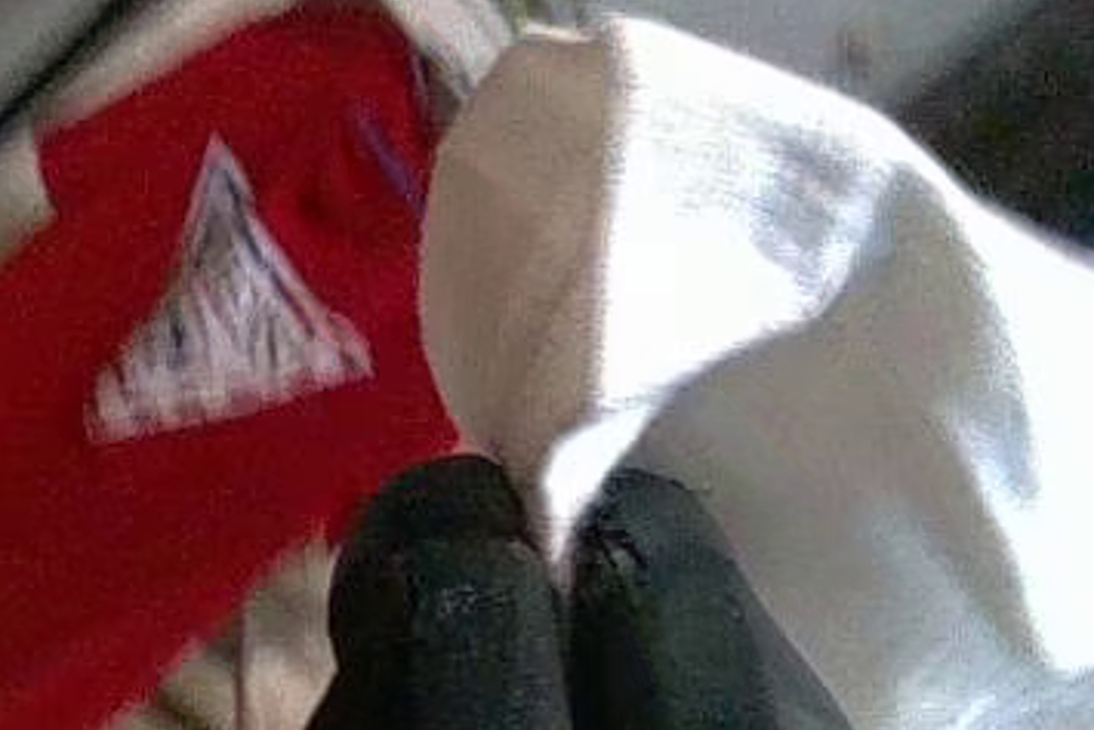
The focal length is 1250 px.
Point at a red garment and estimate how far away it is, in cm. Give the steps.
Pixel: (63, 478)
Edges: (32, 242), (288, 546)
Apparent size = √((288 - 32)² + (546 - 242)²) = 397 px
True size ≈ 28.7 cm
Depth = focal length · true size / apparent size = 1250 · 28.7 / 397 = 90.4 cm
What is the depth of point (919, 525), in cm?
9.8
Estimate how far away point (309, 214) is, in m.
0.834
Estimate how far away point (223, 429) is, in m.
0.840
